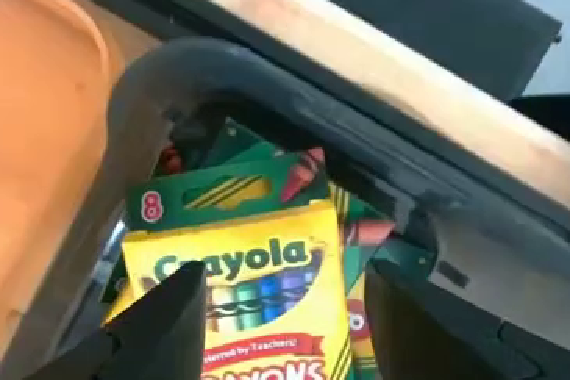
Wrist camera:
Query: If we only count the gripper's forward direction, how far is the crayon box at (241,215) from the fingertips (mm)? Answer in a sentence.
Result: To be level with the crayon box at (241,215), the gripper must still advance 57 mm.
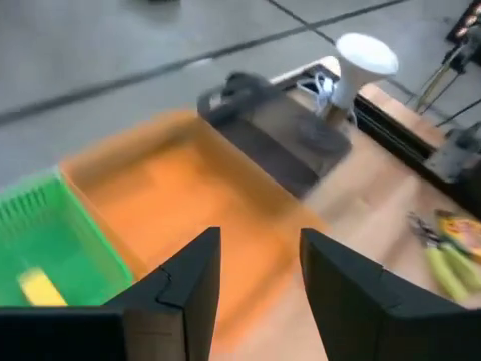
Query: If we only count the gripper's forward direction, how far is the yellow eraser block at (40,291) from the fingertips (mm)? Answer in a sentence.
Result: To be level with the yellow eraser block at (40,291), the gripper must still advance 163 mm.
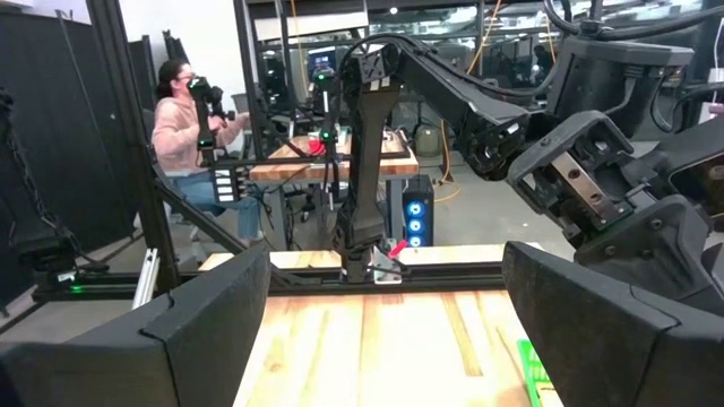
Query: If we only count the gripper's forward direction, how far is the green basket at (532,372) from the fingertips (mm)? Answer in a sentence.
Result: To be level with the green basket at (532,372), the gripper must still advance 260 mm.
